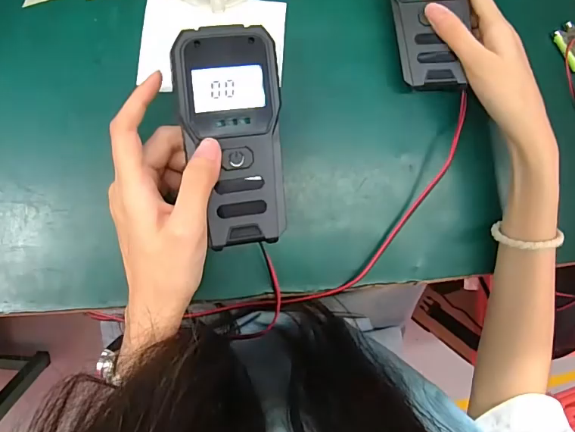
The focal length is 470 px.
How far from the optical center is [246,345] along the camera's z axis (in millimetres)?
441

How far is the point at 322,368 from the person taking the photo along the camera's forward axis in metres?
0.421

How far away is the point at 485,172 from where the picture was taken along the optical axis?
34.9 centimetres

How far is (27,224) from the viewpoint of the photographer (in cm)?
29.7

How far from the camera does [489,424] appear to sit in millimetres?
308

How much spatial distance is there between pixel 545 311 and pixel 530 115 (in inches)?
5.69

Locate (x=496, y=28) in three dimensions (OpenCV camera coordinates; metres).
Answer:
(0.144, -0.131, 0.281)

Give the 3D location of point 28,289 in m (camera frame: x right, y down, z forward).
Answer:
(-0.187, 0.051, 0.296)

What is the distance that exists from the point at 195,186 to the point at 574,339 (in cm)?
64.9

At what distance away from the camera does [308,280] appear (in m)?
0.332

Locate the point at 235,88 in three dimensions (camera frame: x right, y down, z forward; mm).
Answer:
(-30, -76, 269)

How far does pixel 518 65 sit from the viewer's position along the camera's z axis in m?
0.273

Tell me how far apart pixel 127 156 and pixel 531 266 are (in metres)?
0.277

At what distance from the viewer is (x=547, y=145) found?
0.915 feet

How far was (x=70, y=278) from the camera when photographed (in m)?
0.301
